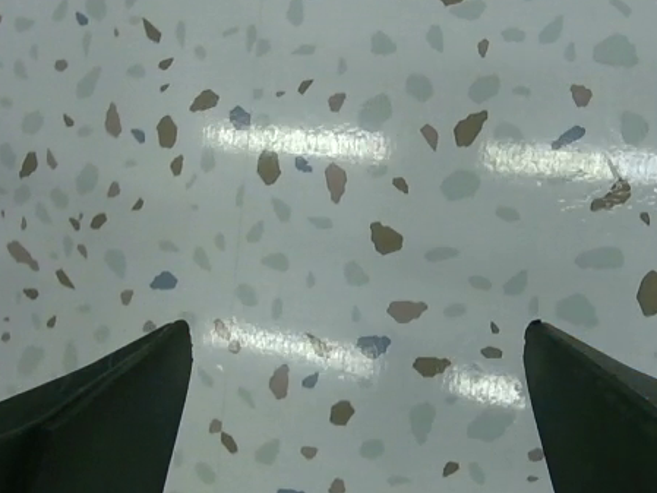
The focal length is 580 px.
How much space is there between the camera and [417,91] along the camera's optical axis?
0.949ft

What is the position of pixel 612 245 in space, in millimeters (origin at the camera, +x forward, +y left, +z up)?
(256, -130, 1)

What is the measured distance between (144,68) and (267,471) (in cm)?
24.8

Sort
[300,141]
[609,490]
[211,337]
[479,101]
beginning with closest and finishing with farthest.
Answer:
1. [609,490]
2. [479,101]
3. [300,141]
4. [211,337]

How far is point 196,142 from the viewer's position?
0.339 meters

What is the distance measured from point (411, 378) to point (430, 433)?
3.0 centimetres

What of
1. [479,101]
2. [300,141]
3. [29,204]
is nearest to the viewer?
[479,101]

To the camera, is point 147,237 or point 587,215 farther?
point 147,237

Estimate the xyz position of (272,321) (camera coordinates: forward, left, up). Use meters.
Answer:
(0.323, 0.031, -0.042)

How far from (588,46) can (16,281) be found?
37.5 centimetres

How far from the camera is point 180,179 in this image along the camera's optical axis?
0.344 meters

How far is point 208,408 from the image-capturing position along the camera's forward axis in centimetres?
34.2

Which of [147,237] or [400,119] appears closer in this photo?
[400,119]

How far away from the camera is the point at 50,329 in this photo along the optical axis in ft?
1.267

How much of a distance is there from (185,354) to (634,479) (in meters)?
0.104

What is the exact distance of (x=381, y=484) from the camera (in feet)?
0.990

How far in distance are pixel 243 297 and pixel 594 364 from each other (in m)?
0.244

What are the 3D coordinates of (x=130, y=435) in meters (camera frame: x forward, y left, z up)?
(0.112, 0.038, -0.037)

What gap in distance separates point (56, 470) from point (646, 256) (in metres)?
0.249

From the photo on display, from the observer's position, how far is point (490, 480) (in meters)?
0.280

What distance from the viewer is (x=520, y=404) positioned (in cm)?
27.4

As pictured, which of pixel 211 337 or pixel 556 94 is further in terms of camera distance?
pixel 211 337

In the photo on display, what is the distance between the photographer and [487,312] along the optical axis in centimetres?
27.9
